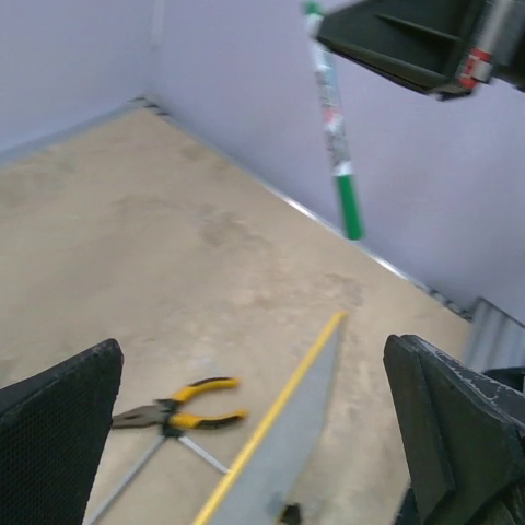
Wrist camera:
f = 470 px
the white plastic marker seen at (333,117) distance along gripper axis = 0.171 m
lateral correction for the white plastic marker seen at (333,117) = right
